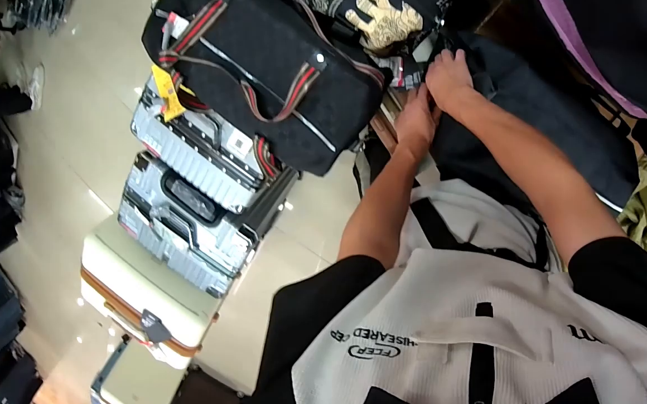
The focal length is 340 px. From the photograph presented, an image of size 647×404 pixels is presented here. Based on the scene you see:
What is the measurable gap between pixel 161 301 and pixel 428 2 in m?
1.06

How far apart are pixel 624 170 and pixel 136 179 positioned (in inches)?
48.27

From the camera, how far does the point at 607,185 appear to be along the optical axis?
0.53m

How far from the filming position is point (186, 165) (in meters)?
0.85

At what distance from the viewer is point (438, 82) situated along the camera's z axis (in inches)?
19.90

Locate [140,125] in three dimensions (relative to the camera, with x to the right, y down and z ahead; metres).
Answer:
(-0.518, -0.199, 0.837)

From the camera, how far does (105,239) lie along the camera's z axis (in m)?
0.96

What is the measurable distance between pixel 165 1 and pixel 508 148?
648 mm

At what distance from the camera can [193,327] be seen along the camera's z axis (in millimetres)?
1031

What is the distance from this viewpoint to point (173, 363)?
1.09 metres

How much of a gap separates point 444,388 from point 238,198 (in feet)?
2.41

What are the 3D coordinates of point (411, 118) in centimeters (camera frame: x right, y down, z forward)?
(15.2, -14.8, 57.9)

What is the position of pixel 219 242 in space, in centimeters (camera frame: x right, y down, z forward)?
(-28.8, 11.0, 90.9)

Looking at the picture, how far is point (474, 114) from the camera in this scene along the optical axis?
0.41m

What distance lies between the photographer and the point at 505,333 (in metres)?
0.21

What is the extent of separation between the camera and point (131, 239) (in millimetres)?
988

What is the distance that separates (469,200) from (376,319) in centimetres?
31.6
